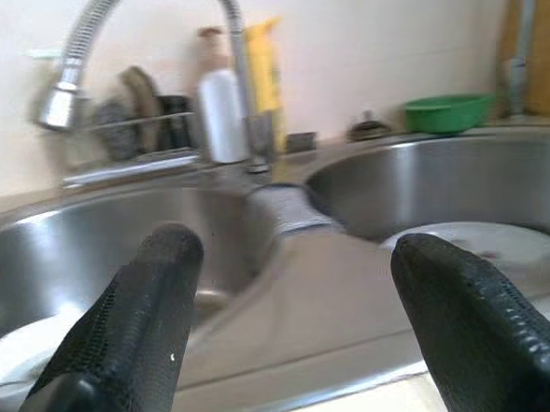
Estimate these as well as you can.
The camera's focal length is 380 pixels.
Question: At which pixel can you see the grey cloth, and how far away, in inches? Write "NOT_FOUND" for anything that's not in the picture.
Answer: (285,209), 14 inches

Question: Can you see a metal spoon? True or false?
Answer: false

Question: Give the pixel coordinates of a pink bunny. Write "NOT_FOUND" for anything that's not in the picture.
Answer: NOT_FOUND

